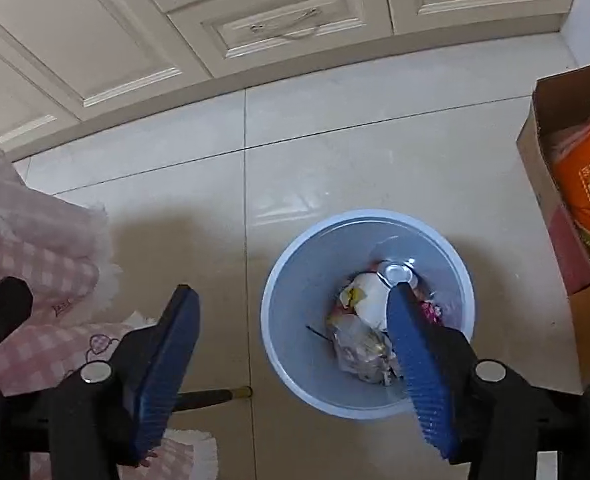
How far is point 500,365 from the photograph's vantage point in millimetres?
81

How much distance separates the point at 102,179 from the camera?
100.3 centimetres

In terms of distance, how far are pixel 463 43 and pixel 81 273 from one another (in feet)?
2.85

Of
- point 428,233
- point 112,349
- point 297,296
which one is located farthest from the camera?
point 297,296

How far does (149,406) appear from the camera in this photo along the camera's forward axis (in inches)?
3.05

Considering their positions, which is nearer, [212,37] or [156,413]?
[156,413]

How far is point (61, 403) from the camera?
69 mm

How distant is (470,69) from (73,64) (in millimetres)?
883

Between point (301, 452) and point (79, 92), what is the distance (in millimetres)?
929

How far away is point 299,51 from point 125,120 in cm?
51.6

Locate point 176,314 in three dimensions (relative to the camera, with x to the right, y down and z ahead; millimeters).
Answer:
(-31, 21, 107)

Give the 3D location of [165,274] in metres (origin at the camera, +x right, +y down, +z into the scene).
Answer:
(-0.280, 0.078, 0.868)

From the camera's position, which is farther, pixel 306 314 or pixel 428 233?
pixel 306 314

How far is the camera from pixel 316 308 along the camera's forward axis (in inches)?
25.10

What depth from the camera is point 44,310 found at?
0.35 m

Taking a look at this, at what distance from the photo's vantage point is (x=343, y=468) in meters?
0.66

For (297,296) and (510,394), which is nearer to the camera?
(510,394)

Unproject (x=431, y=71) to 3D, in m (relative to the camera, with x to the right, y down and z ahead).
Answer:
(0.299, -0.357, 0.807)

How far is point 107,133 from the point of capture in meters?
1.04

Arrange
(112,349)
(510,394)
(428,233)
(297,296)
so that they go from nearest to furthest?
(510,394), (112,349), (428,233), (297,296)

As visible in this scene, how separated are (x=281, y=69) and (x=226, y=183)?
0.28 meters

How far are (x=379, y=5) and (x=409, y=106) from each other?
0.22 metres

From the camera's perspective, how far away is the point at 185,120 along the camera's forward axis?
0.96 meters
